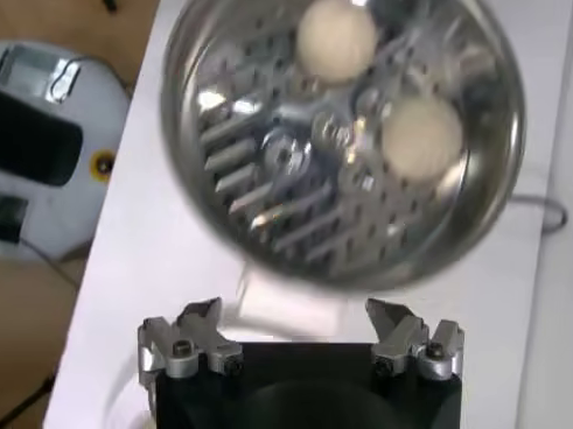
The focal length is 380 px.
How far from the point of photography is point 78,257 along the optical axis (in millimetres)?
1169

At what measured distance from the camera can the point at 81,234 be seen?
38.51 inches

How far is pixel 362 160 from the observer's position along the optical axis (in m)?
0.369

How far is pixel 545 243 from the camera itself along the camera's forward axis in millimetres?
541

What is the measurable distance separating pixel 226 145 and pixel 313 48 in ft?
0.385

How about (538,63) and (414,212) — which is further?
(538,63)

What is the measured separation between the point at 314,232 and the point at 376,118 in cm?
12.8

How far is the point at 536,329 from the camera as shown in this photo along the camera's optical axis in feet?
1.729

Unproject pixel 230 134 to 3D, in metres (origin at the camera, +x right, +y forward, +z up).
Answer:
(-0.052, 0.356, 0.074)

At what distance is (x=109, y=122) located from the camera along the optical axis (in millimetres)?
973

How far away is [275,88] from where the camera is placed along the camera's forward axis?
1.199 feet

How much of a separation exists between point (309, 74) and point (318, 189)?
0.366 ft

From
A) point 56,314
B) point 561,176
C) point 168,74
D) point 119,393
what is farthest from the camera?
point 56,314

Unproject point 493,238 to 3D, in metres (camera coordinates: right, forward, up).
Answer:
(0.286, 0.534, -0.033)

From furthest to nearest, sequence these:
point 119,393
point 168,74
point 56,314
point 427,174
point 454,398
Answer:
1. point 56,314
2. point 119,393
3. point 427,174
4. point 168,74
5. point 454,398

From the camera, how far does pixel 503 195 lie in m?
0.308

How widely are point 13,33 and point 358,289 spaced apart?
1.462 m

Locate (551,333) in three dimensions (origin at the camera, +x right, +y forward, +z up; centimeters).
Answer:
(36.4, 52.9, -16.4)

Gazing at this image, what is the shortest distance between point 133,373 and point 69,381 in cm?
7.6

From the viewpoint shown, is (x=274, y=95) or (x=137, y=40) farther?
(x=137, y=40)

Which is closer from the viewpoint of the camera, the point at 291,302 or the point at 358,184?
the point at 291,302

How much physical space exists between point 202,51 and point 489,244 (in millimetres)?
445

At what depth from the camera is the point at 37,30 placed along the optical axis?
3.991 feet
